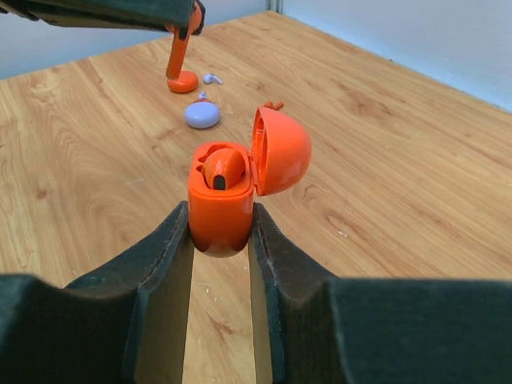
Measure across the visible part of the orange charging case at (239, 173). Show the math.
Actual size ≈ 4.7 cm
Edge pixels: (191, 232), (287, 116)
Size in pixels = sqrt((287 - 191)^2 + (232 - 116)^2) = 151 px
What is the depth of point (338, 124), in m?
0.517
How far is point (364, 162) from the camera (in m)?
0.455
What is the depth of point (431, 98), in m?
0.567
